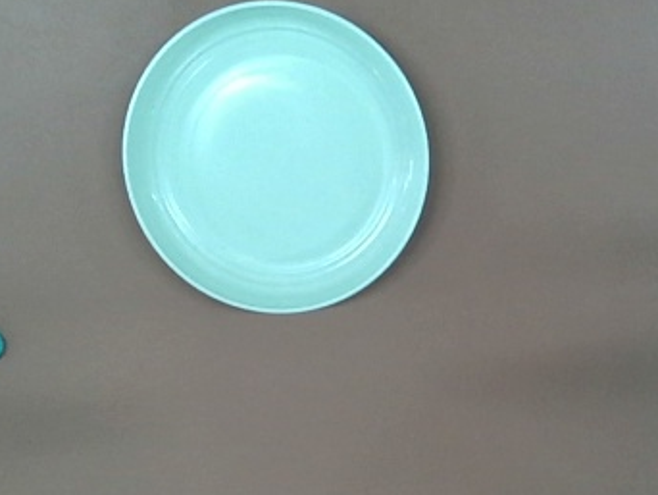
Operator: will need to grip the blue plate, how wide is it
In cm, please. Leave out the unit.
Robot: 19.7
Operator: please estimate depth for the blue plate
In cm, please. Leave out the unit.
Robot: 49.9
